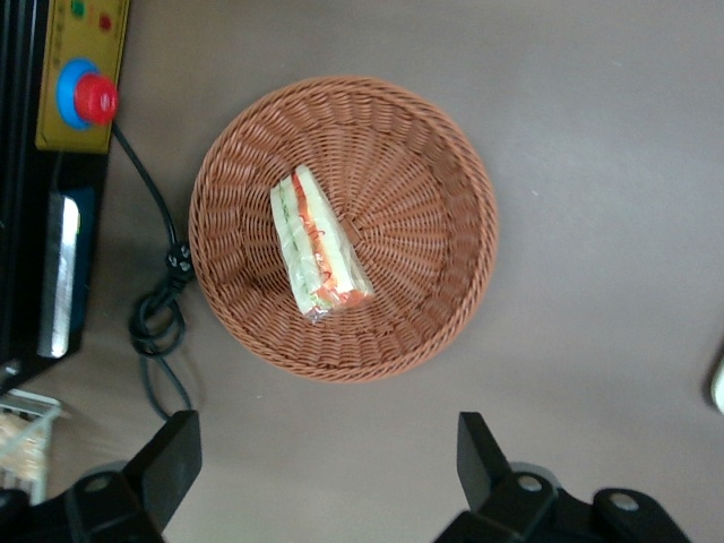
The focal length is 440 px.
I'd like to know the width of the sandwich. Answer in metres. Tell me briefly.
About 0.06 m.

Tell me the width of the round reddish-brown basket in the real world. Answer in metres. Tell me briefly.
About 0.29 m.

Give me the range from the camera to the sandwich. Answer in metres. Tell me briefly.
Approximately 0.37 m.

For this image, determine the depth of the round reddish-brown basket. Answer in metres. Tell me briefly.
Somewhere near 0.43 m.

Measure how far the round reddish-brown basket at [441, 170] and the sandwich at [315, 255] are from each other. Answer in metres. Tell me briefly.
Approximately 0.16 m.

